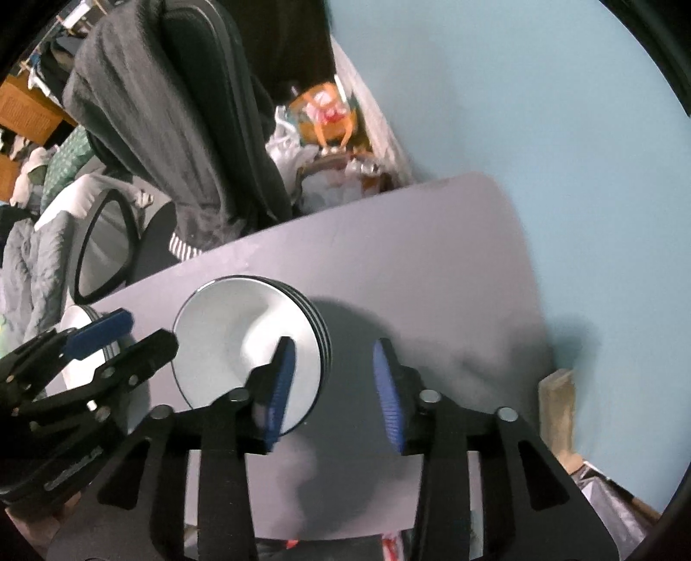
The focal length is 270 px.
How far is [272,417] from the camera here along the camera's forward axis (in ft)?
0.256

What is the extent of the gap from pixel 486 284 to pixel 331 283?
0.503 feet

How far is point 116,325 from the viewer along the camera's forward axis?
13.4 centimetres

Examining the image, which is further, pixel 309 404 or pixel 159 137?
pixel 159 137

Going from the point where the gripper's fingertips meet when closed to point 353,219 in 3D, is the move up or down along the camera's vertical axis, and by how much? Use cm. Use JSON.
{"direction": "up", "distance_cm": 9.5}

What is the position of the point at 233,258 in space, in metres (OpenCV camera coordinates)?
(-0.107, -0.023, 0.265)

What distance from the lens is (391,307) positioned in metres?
0.242

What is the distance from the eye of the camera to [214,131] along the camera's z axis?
0.266m

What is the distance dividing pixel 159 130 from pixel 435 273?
0.386 metres

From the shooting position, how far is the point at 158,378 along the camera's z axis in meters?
0.264

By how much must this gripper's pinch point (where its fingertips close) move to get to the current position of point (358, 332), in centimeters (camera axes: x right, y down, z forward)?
(2.0, 1.1, 11.5)

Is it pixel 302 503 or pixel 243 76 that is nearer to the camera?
pixel 243 76

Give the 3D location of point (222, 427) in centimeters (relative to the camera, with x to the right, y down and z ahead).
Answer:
(-3.4, 4.5, 6.7)

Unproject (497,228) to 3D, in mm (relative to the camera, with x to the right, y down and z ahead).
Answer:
(168, -54, 237)

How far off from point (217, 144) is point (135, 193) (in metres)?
1.170

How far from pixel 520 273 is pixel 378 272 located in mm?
153

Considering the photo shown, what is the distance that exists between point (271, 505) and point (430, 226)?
0.373 m

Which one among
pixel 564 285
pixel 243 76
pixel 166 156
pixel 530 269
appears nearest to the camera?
pixel 243 76

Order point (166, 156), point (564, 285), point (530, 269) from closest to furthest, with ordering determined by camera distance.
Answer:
1. point (564, 285)
2. point (530, 269)
3. point (166, 156)

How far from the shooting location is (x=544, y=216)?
18.5 cm

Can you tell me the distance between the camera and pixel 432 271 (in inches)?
9.49

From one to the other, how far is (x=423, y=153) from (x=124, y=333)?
0.506 metres

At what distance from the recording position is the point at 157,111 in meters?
0.223

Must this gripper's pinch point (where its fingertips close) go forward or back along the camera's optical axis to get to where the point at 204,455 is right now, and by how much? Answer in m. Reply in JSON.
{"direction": "back", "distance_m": 0.073}

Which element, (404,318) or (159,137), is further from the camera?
(159,137)

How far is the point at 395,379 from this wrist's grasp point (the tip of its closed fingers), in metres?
0.040

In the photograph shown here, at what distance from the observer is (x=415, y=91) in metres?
0.339
